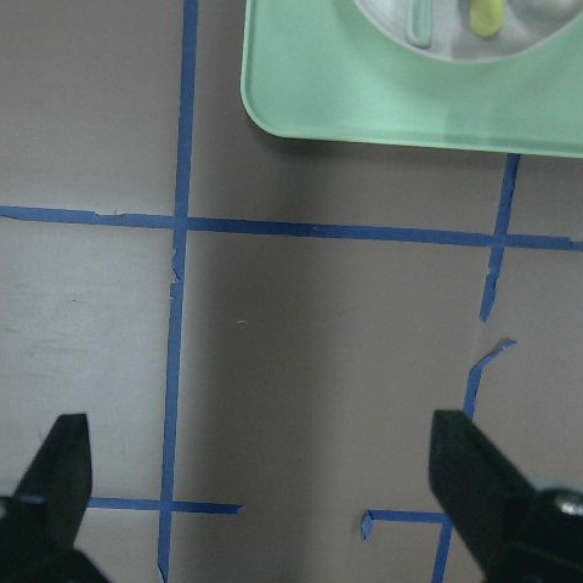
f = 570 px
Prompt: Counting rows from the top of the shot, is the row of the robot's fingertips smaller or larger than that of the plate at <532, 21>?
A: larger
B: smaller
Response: A

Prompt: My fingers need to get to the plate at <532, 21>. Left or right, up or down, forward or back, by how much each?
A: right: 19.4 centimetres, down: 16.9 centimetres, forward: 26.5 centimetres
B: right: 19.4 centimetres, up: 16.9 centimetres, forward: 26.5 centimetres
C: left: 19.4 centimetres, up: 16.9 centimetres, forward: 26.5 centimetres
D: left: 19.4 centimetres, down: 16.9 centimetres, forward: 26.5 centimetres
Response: B

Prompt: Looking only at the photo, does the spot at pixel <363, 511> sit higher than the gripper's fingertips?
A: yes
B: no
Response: B

